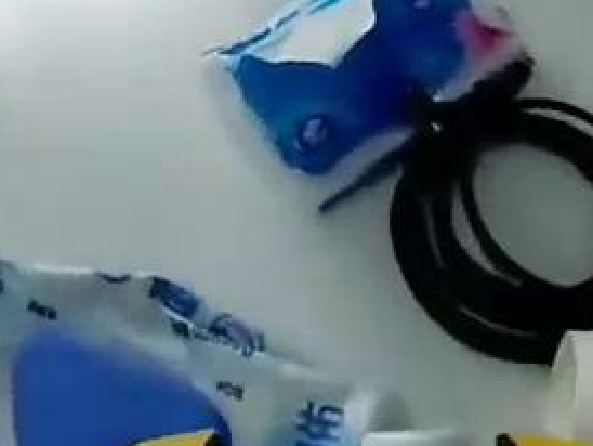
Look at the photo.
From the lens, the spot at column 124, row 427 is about 18.6 cm away.
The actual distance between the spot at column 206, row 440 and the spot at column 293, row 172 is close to 13.4 cm.
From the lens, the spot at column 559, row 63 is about 19.1 cm away.
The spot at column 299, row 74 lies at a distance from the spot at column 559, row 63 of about 13.1 cm.
